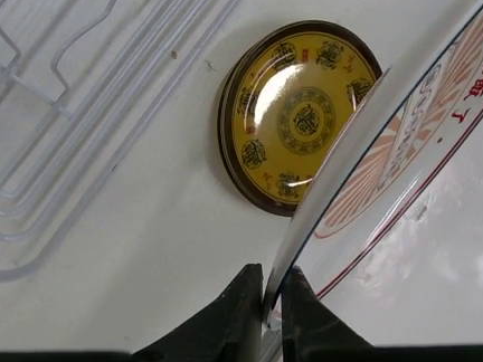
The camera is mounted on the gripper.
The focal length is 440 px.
The gap from the gripper tips to the brown-and-yellow plate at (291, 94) is around 22.8 centimeters.
